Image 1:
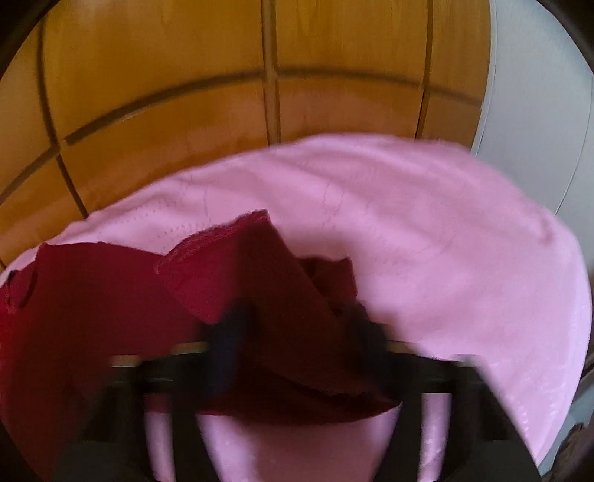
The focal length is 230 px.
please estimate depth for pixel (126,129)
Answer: 24.3 centimetres
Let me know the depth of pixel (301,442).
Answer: 9.5 centimetres
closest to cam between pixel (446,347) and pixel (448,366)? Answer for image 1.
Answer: pixel (448,366)
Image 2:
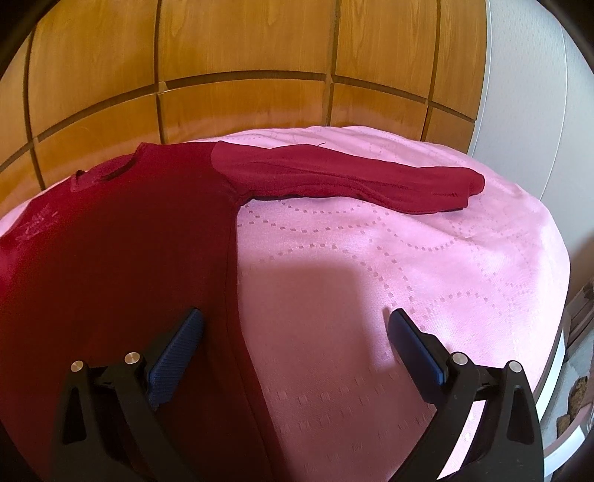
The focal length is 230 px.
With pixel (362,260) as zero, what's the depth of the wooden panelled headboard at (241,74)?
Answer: 21.9 centimetres
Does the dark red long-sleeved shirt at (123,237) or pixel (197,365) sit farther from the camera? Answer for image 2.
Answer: the dark red long-sleeved shirt at (123,237)
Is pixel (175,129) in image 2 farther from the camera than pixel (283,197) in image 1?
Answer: yes
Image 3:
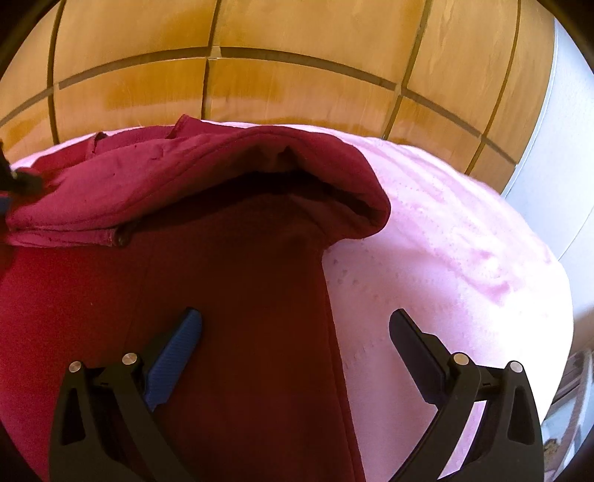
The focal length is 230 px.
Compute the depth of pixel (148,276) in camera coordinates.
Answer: 9.9 centimetres
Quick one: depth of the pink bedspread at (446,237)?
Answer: 22.1 centimetres
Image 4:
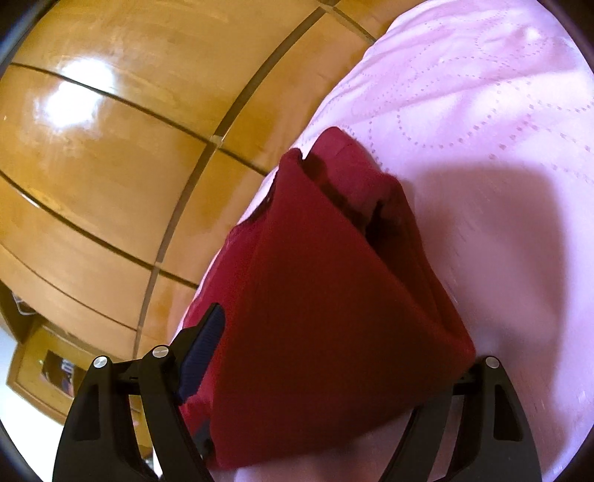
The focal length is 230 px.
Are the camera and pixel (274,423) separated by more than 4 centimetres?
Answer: yes
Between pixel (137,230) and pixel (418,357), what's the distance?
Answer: 61.7 centimetres
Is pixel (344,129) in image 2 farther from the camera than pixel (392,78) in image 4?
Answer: yes
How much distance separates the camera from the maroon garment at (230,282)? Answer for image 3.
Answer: 10.9 centimetres
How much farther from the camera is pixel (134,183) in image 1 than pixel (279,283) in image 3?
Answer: 19.1 centimetres
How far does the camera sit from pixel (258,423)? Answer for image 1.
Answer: 9.9 centimetres
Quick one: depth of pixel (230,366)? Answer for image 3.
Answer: 8.3 centimetres
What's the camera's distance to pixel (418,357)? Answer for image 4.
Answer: 6.9 centimetres
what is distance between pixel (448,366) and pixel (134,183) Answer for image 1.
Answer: 43.9 centimetres
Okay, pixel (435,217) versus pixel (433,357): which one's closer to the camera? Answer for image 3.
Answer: pixel (433,357)
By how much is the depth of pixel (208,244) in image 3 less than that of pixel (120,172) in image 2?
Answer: 10.3 centimetres
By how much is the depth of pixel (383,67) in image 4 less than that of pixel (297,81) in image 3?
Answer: 11.5 centimetres
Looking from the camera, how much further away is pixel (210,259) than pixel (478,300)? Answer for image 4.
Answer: 49.9 centimetres
